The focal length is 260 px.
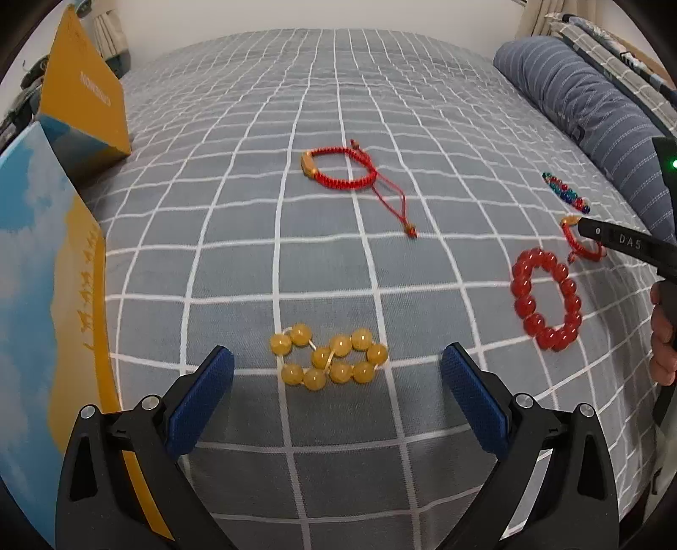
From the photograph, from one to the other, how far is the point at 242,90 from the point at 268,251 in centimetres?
37.5

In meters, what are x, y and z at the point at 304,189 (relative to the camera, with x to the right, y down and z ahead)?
(-0.022, -0.061, 0.171)

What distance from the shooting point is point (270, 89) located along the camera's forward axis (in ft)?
1.068

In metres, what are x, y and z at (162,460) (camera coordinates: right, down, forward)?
(-0.044, 0.046, 0.042)

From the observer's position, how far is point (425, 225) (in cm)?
15.6

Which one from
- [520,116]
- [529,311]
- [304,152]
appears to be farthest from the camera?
[520,116]

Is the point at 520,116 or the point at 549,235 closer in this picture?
the point at 549,235

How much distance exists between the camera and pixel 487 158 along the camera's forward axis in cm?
22.8

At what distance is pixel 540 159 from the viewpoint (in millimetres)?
261

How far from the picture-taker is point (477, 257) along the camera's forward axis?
0.145 m

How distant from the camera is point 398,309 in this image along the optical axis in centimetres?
12.5

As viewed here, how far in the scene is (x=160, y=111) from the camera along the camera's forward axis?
31.2 cm

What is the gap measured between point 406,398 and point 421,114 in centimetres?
33.3

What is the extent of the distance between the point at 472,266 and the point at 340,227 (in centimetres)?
8.3

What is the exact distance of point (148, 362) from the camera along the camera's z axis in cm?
10.2

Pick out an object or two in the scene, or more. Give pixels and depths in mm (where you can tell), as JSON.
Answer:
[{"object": "bed", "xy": [339, 106], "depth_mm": 277}, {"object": "red cord bracelet", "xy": [339, 167]}]

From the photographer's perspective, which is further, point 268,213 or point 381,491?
point 268,213

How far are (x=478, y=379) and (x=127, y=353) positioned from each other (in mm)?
165
